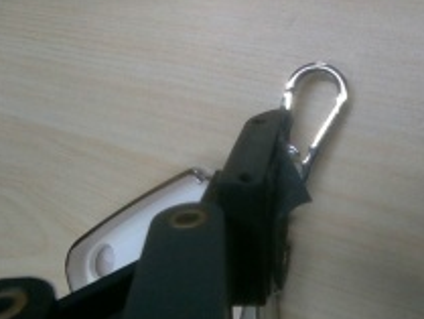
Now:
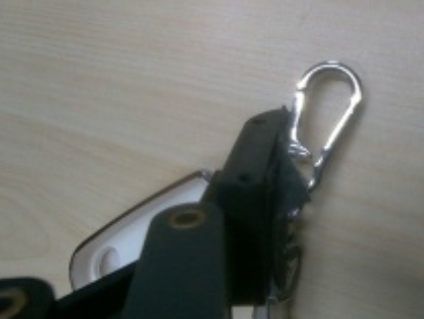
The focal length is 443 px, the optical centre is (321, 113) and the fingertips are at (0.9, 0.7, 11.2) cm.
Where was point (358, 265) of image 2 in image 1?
[345, 259]
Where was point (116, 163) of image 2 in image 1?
[110, 162]
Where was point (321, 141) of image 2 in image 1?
[308, 139]
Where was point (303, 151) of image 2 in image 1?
[291, 149]
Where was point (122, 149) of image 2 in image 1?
[116, 148]
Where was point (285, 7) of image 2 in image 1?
[273, 9]
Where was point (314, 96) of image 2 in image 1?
[301, 96]
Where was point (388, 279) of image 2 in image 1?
[375, 273]
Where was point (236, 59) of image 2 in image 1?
[227, 61]
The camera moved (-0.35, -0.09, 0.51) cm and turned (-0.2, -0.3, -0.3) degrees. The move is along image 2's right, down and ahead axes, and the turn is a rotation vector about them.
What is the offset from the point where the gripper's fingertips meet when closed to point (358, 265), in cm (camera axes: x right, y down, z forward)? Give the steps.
Same point in image 1: (345, 259)
Lens distortion: small
With the camera's turn undone = (345, 259) rotated by (0.2, 0.3, 0.3) degrees = (347, 257)
Shift in x = 347 - 358 = -11 px
Pixels from centre = 347 - 321 = 26 px
Depth = (focal length * move right - pixels from centre * move ahead) / shift = (443 * (-0.35) - 26 * 0.51) / (-11) = (-155.05 - 13.26) / (-11) = -168.31 / (-11) = 15.3 cm
Right of the camera = (x - centre x) * depth / focal length = (358 - 321) * 15.3 / 443 = 1.3 cm
Down from the camera = (y - centre y) * depth / focal length = (265 - 113) * 15.3 / 443 = 5.2 cm
Offset = (right, down, depth) - fingertips = (1.3, 5.2, 15.3) - (0.9, 0.7, 11.2) = (0.4, 4.5, 4.1) cm
Between the fingers? no
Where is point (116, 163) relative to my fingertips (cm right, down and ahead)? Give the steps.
Same point in image 1: (110, 162)
Lens distortion: small
With the camera's turn undone = (110, 162) rotated by (0.2, 0.3, 0.3) degrees = (113, 159)
Shift in y = 159 - 163 = -4 px, too small to triangulate
Estimated depth ~ 18.3 cm
Right of the camera = (x - centre x) * depth / focal length = (116 - 321) * 18.3 / 443 = -8.5 cm
Down from the camera = (y - centre y) * depth / focal length = (163 - 113) * 18.3 / 443 = 2.1 cm
Offset = (right, down, depth) - fingertips = (-8.5, 2.1, 18.3) - (0.9, 0.7, 11.2) = (-9.4, 1.4, 7.1) cm
Between the fingers? no
